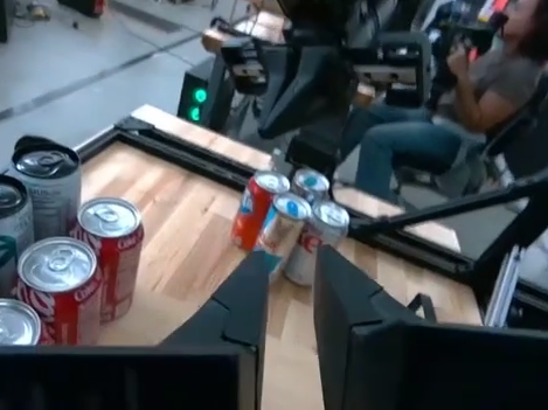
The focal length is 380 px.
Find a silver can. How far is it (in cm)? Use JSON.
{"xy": [326, 228], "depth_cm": 50.7}
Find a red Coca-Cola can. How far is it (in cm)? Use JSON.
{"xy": [59, 285], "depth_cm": 27.0}
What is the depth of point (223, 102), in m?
2.118
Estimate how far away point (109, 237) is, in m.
0.321
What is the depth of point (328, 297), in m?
0.082
